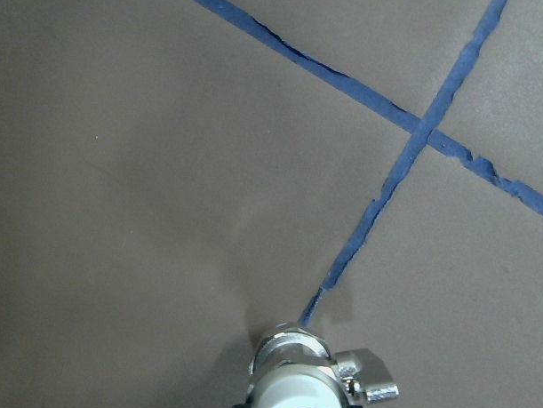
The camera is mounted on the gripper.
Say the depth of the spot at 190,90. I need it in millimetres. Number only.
233
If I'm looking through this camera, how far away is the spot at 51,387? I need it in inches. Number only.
8.9
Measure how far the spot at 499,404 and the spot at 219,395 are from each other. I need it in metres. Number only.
0.156
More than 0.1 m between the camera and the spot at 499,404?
yes
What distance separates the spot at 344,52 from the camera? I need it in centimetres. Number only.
23.5
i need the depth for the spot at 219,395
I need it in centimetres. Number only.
22.8
